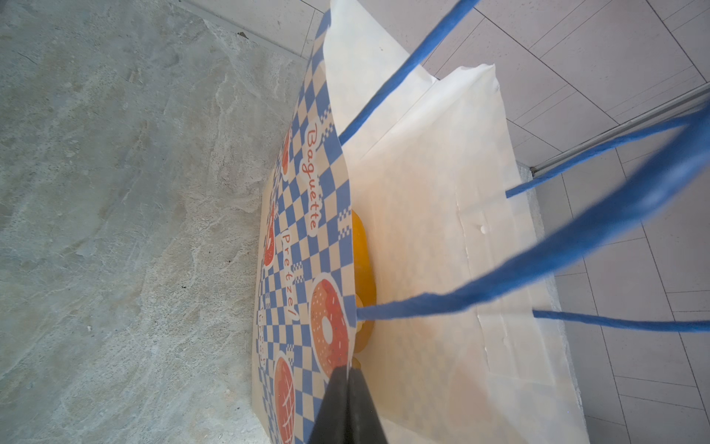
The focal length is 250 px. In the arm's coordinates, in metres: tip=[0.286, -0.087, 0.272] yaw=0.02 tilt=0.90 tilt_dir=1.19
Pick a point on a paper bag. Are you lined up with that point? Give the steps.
Paper bag: at (296, 215)
Spot straight below the gripper: (316, 364)
Gap right in the picture ≈ -0.014 m
Gap up in the picture ≈ 0.069 m
Picture right, in the arm's axes = (cos(yaw), sin(yaw)) = (cos(0.02), sin(0.02)) = (1.000, 0.020)
Picture up, in the arm's axes = (-sin(yaw), cos(yaw)) = (-0.020, 1.000)
Move = gap right * picture right + gap up * picture up = -0.014 * (1.000, 0.020) + 0.069 * (-0.020, 1.000) = (-0.015, 0.069) m
Target = tip + move = (0.286, -0.087) + (-0.015, 0.069) = (0.271, -0.018) m
Length of the move = sqrt((-0.015)^2 + 0.069^2) = 0.071 m
Lined up (within 0.02 m)? 0.071 >= 0.02, so no
